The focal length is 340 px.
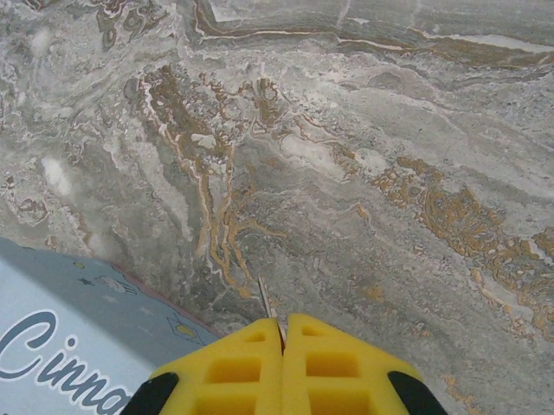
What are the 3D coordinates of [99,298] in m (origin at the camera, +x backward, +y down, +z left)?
(-0.125, 0.034, 0.066)

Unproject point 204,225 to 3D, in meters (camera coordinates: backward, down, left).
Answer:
(-0.181, 0.009, 0.039)

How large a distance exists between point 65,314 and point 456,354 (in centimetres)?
15.1

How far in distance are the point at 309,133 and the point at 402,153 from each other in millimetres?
49

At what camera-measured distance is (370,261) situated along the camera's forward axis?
0.16m

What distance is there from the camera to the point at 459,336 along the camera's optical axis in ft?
0.48

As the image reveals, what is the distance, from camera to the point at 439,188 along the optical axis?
163mm

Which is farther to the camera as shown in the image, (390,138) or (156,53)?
(156,53)

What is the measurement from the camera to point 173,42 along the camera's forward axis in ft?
0.71

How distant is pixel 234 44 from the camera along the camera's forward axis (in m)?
0.21

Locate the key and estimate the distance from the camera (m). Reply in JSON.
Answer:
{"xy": [266, 296], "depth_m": 0.165}

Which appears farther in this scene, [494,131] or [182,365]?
[494,131]

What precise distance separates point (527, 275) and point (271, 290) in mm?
115

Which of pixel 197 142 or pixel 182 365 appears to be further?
pixel 197 142

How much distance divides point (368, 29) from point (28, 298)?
0.674 ft

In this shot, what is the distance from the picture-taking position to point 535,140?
0.527 feet

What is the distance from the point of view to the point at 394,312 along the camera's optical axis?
153mm

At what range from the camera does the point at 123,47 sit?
0.737 feet
